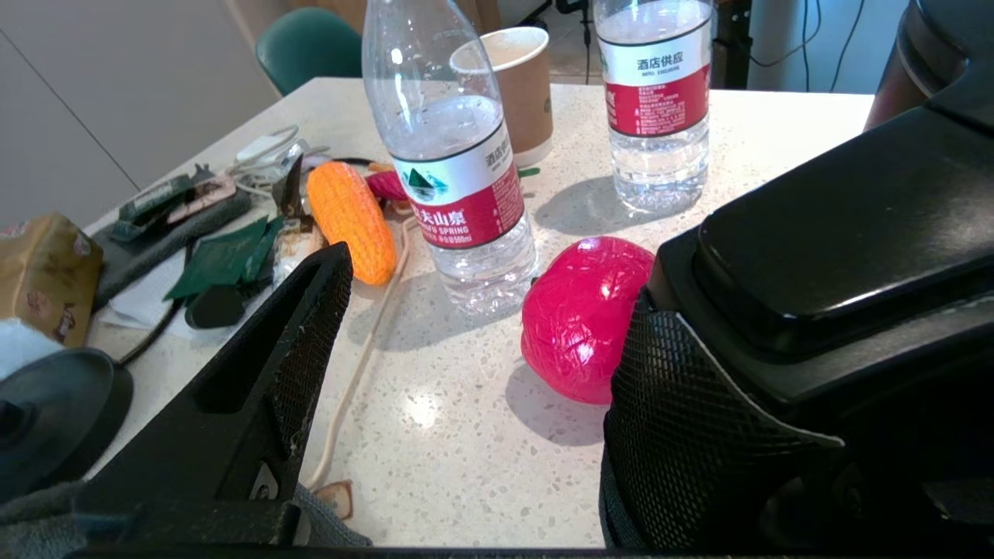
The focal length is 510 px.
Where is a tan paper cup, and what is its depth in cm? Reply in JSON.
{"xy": [516, 45], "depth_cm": 39.7}
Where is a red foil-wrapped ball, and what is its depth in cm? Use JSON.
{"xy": [581, 297], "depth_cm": 22.4}
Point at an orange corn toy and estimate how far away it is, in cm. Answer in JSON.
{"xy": [346, 212], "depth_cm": 37.2}
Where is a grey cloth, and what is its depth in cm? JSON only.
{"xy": [39, 530], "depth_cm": 21.9}
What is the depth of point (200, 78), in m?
1.571
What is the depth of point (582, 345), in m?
0.219
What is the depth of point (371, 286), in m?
0.369
